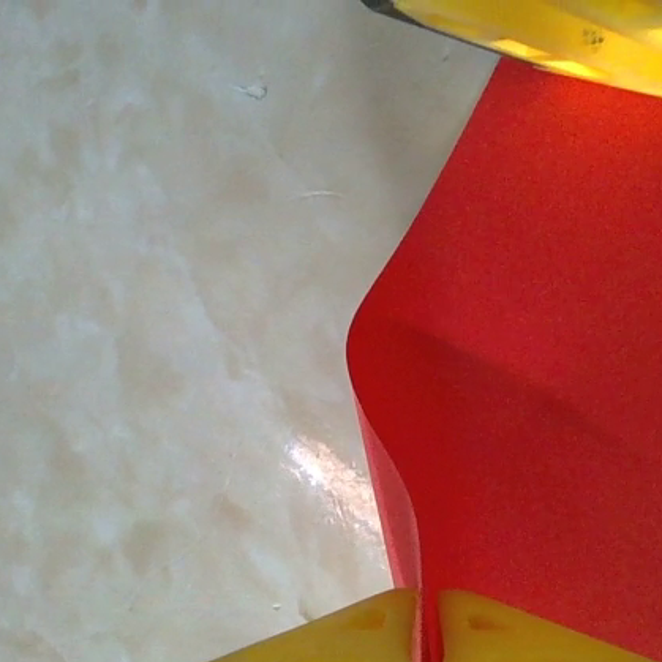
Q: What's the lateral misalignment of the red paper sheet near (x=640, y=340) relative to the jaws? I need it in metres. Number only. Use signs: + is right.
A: 0.038
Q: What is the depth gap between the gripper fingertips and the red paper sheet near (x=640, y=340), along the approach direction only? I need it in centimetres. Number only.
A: 3.5
